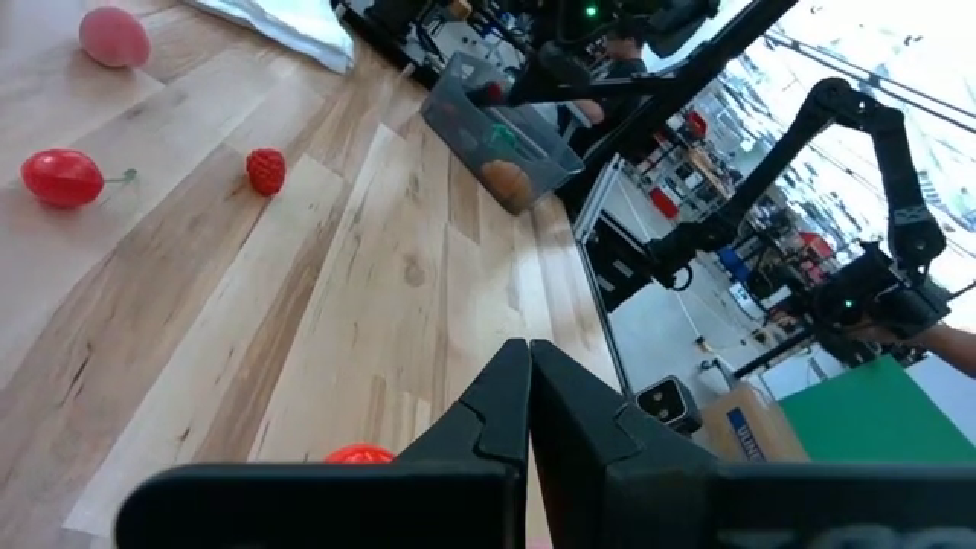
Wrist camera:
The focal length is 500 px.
[request] If the hand keeps moving straight where it points, how far until the fingertips are level with the red berry at column 266, row 160? (Unit: centimeters)
[reply] 21.2
[request] In the direction the fingers point, how far is the red cherry at column 58, row 173 ahead of the jaws? (Unit: centimeters)
[reply] 10.7
[request] Before grasping the red cherry at column 58, row 173, what lateral and vertical alignment move is needed? (Unit: centimeters) Use signs: + is right and up.
[reply] [-18.9, 2.8]
[request] How much should the claw move across and up or down to aim at the red berry at column 266, row 160? (Unit: centimeters) Positive means right and up.
[reply] [-15.0, 2.0]
